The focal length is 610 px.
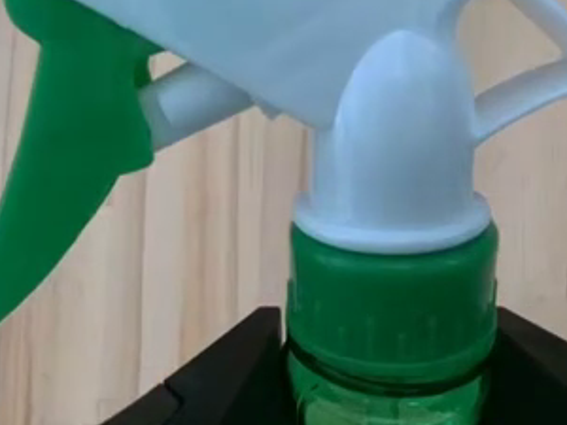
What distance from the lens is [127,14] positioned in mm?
70

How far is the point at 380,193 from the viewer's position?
0.241 feet

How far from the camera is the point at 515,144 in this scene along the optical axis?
0.322 metres

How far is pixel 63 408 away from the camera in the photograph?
1.172ft

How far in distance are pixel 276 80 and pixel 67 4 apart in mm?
25

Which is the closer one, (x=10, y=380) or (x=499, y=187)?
(x=499, y=187)

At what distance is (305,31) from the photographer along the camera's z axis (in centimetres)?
6.9

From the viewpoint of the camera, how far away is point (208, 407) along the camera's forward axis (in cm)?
7.0

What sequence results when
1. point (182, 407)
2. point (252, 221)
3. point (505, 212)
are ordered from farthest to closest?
point (252, 221) → point (505, 212) → point (182, 407)

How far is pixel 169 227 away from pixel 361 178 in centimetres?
29.7

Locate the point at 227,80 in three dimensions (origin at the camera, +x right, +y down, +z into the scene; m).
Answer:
(-0.006, -0.015, 0.073)

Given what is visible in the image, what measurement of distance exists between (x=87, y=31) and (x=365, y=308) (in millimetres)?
47

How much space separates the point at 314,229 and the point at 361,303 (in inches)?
0.44

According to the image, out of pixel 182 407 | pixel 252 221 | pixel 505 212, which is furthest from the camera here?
pixel 252 221

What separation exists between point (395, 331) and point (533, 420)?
0.022m

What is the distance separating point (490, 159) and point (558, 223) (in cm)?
4.9

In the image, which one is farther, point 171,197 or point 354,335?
point 171,197

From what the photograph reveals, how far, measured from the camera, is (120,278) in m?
0.362

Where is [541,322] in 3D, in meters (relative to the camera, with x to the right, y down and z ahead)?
(0.133, 0.056, 0.304)

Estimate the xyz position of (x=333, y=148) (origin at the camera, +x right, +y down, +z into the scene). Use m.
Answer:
(0.006, -0.008, 0.075)

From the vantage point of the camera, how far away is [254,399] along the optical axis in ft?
0.264

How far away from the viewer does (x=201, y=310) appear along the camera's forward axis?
1.141 ft

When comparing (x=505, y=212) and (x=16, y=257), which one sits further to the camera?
(x=505, y=212)
